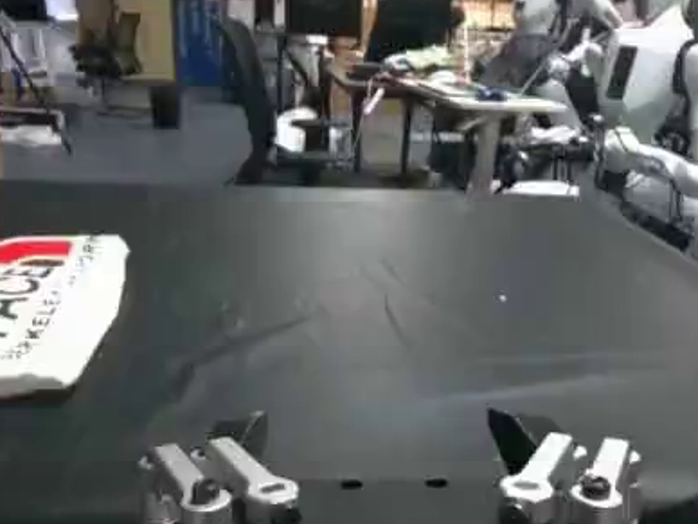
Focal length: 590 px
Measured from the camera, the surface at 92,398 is fourteen inches away.
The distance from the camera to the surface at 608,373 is sixteen inches.
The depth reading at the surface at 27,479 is eleven inches.
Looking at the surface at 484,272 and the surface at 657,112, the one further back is the surface at 657,112.
